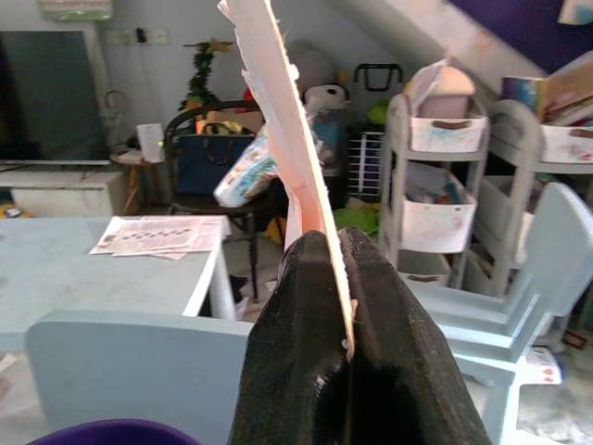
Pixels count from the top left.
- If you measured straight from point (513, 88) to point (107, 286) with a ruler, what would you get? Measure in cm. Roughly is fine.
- 127 cm
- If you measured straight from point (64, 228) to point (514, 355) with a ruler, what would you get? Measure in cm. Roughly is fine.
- 126 cm
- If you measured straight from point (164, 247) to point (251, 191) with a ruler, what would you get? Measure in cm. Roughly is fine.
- 47 cm
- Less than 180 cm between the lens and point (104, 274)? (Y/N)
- Y
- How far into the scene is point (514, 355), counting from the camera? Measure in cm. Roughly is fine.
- 90 cm
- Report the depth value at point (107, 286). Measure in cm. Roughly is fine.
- 86 cm
